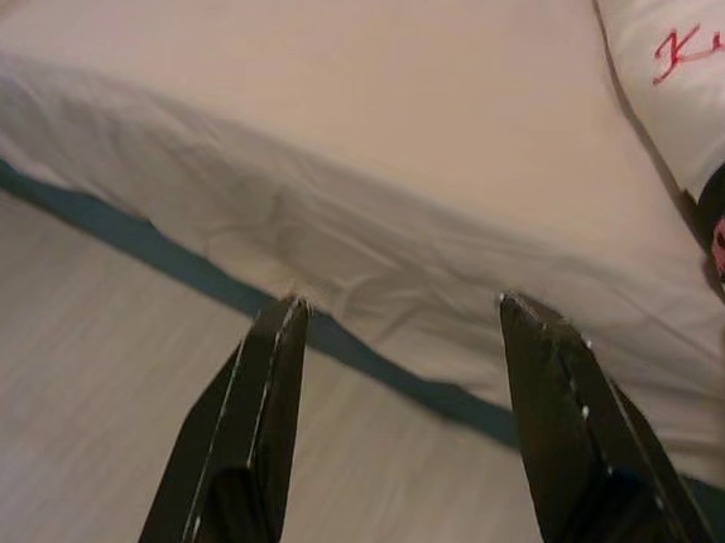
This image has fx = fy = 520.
The camera is separated from the surface at 234,106 by 500mm.
The camera is separated from the sheet at 380,246 by 459mm.
The camera is separated from the surface at 264,169 by 487mm.
The camera is separated from the surface at 534,143 by 405mm.
The camera is separated from the surface at 191,166 by 554mm.
The camera is separated from the surface at 704,33 by 359mm.
The surface at 658,179 has a depth from the camera of 368mm.
In this image, the depth of the surface at 461,102 is roughly 449mm.
